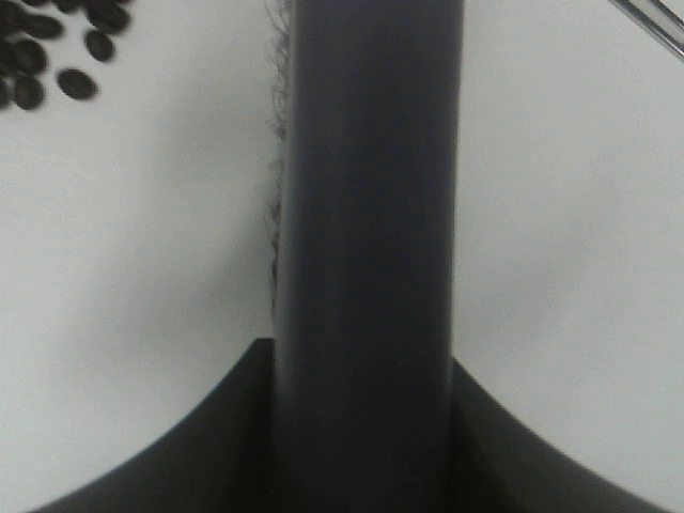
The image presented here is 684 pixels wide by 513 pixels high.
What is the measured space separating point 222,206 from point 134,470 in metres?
0.106

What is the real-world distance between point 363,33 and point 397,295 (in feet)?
0.138

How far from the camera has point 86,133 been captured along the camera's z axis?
152 mm

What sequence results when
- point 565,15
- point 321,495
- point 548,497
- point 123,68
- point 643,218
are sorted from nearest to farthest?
1. point 548,497
2. point 321,495
3. point 123,68
4. point 565,15
5. point 643,218

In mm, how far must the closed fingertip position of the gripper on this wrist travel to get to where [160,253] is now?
76

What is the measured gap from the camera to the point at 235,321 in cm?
17.5

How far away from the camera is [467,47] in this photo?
18.1cm

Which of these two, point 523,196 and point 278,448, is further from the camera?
point 523,196

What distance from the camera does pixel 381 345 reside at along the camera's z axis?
85 mm

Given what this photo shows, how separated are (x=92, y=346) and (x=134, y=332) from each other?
0.49 inches

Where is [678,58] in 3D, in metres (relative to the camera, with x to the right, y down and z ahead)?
(0.128, -0.069, 0.206)

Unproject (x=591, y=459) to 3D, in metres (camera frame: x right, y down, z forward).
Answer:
(0.106, 0.094, 0.229)

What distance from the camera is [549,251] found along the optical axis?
205 millimetres

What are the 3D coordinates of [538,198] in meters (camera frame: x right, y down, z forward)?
(0.073, -0.015, 0.199)

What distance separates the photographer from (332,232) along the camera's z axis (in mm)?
85

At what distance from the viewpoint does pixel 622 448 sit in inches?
9.18

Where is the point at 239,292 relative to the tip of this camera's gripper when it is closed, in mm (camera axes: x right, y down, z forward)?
(-33, -14, 53)

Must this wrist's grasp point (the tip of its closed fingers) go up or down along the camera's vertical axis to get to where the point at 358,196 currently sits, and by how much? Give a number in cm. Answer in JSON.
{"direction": "up", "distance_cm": 3.8}

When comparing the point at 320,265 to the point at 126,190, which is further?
the point at 126,190

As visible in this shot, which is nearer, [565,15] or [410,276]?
[410,276]

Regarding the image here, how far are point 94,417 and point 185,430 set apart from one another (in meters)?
0.107

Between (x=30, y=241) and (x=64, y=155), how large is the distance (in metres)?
0.026

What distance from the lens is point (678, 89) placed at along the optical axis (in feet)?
0.686

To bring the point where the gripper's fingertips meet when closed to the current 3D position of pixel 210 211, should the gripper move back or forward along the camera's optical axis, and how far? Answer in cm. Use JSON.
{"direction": "forward", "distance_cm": 4.5}

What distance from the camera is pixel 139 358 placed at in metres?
0.168

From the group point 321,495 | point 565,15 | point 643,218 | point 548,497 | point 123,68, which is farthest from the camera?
point 643,218
